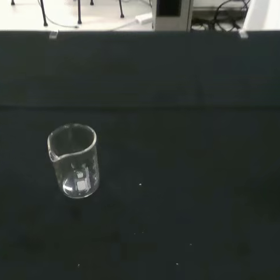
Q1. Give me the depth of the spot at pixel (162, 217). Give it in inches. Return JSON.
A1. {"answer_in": 20.2}

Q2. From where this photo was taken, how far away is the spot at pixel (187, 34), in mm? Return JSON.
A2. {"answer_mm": 921}

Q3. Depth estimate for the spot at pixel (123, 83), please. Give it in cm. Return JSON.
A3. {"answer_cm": 75.8}

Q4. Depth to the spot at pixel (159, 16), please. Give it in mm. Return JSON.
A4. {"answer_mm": 2307}

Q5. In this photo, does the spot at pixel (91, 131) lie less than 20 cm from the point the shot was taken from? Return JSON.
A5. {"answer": false}

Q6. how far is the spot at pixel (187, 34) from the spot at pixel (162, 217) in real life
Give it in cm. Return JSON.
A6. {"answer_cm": 56.7}

